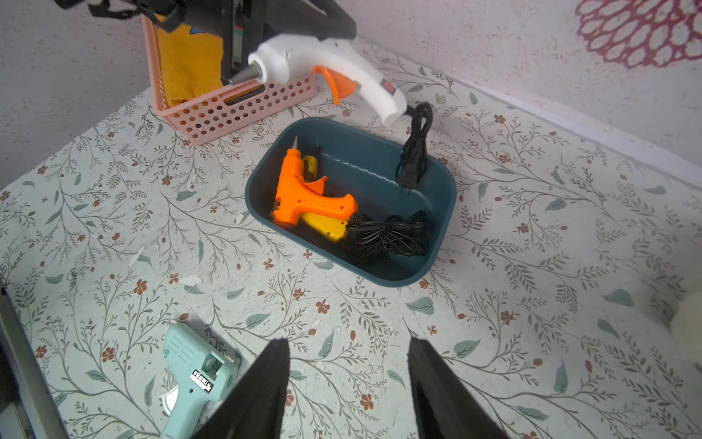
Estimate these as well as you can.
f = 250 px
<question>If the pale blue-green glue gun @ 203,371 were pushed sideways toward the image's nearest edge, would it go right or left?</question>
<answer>left</answer>
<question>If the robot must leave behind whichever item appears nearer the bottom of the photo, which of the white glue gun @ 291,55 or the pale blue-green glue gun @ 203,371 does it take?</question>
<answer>the white glue gun</answer>
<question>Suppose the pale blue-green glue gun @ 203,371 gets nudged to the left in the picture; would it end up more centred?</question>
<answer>no</answer>
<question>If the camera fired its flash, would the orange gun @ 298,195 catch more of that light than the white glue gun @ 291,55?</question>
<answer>no</answer>
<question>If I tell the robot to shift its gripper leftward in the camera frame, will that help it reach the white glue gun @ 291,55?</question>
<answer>yes</answer>
